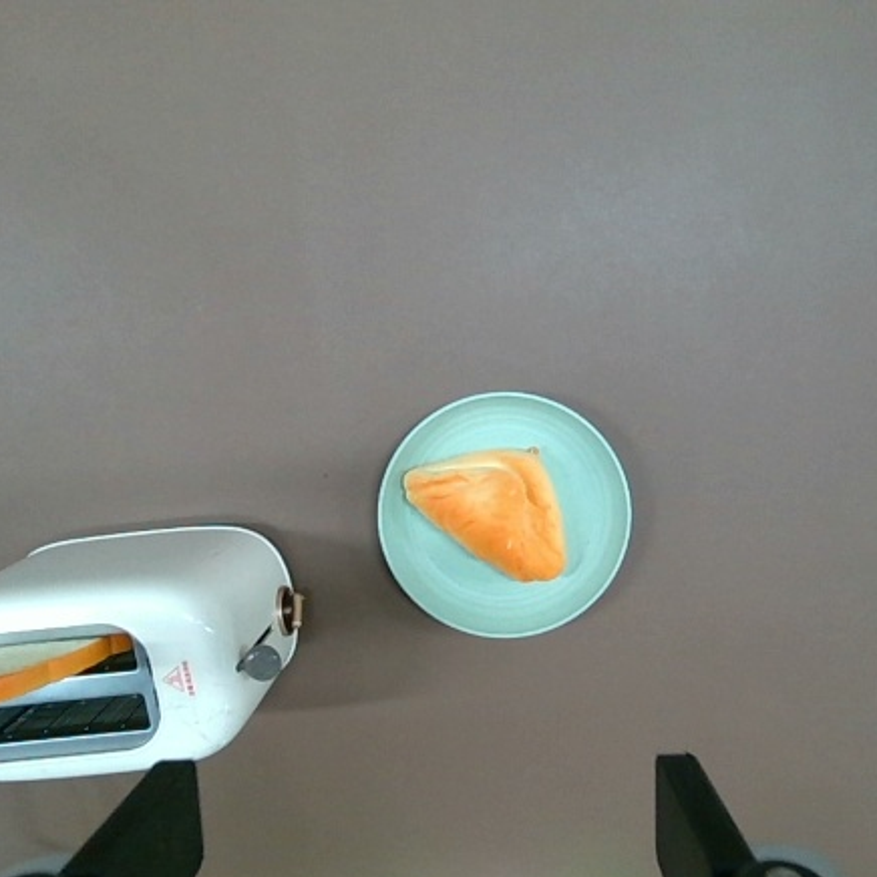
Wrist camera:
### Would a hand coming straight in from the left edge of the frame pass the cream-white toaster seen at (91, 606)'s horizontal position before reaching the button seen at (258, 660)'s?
yes

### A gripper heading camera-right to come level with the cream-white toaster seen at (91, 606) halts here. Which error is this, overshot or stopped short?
overshot

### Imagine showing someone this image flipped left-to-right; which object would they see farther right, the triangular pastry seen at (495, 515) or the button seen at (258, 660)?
the button

